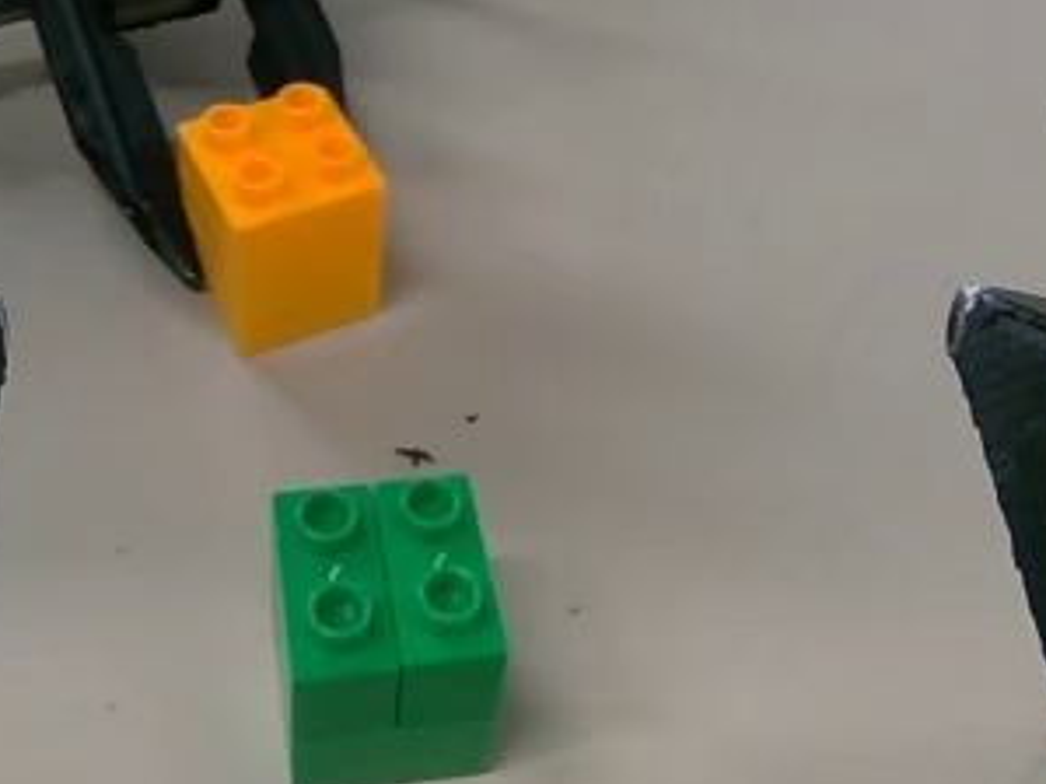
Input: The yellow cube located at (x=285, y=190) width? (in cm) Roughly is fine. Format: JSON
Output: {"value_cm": 4}
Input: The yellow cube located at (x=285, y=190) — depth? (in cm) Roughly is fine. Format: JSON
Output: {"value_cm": 24}
